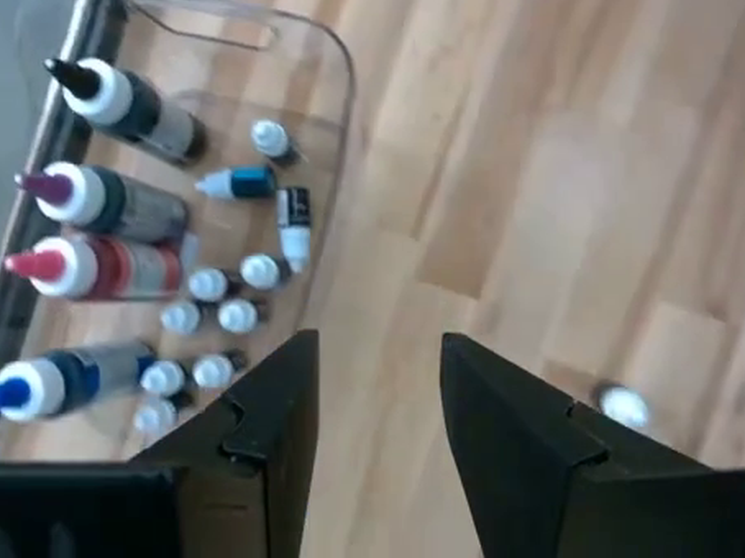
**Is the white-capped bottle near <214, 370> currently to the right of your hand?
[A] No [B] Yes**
[A] No

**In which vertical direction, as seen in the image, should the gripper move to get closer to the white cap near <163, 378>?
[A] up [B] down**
[B] down

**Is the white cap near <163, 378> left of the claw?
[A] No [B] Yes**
[B] Yes

